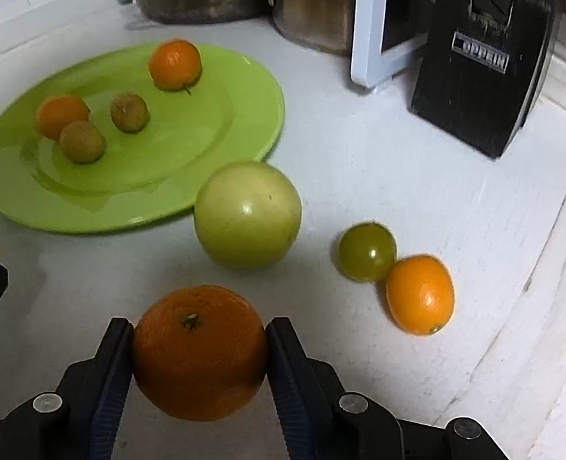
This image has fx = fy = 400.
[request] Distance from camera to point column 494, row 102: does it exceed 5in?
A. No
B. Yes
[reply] B.
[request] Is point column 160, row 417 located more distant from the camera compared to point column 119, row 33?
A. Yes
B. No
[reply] B.
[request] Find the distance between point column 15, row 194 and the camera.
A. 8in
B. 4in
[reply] A.
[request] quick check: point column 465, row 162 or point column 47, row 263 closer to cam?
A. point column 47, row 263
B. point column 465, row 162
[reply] A.
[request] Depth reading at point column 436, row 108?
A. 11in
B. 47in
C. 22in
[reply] A.
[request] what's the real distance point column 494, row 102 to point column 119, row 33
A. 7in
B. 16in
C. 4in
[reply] B.
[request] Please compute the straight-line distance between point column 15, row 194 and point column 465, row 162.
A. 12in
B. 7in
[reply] A.
